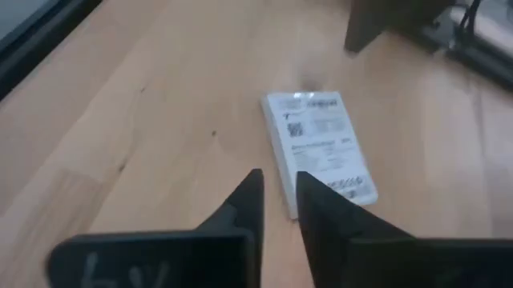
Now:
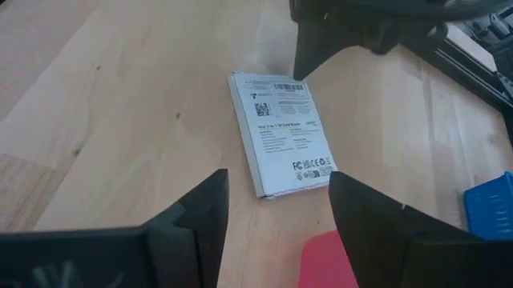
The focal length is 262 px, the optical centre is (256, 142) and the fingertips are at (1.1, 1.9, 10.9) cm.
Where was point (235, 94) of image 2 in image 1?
[268, 116]
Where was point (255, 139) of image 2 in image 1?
[289, 161]
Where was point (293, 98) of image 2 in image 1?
[327, 115]
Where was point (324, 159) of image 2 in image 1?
[361, 178]
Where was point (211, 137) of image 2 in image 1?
[245, 156]
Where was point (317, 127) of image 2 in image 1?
[353, 144]
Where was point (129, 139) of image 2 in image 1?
[168, 156]
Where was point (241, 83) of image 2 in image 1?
[275, 104]
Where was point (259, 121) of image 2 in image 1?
[292, 142]
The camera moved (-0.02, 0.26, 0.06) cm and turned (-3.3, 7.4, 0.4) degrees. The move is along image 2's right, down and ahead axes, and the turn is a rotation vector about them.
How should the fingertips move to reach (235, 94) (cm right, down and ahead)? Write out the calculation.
Match in image 1: (268, 116)
Lens distortion: small
With the camera's turn undone = (268, 116) rotated by (3.3, -7.4, -0.4) degrees = (234, 101)
Shift in y = 101 − 94 = 7 px, too small to triangulate
Depth by eye ≈ 23.4 cm
Right of the camera = (x − centre x) × depth / focal length = (235 − 256) × 23.4 / 262 = -1.9 cm
Down from the camera = (y − centre y) × depth / focal length = (94 − 142) × 23.4 / 262 = -4.3 cm
Offset = (right, down, depth) − fingertips = (-1.9, -4.3, 23.4) − (1.1, 1.9, 10.9) = (-3.0, -6.2, 12.5) cm
Between the fingers? no
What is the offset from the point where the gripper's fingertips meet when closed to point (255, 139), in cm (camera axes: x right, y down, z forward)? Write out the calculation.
Match in image 1: (289, 161)
Lens distortion: small
With the camera's turn undone = (289, 161) rotated by (3.3, -7.4, -0.4) degrees = (255, 146)
Shift in y = 146 − 139 = 7 px, too small to triangulate
Depth by eye ≈ 22.2 cm
Right of the camera = (x − centre x) × depth / focal length = (255 − 256) × 22.2 / 262 = -0.1 cm
Down from the camera = (y − centre y) × depth / focal length = (139 − 142) × 22.2 / 262 = -0.3 cm
Offset = (right, down, depth) − fingertips = (-0.1, -0.3, 22.2) − (1.1, 1.9, 10.9) = (-1.2, -2.2, 11.3) cm
Between the fingers? no
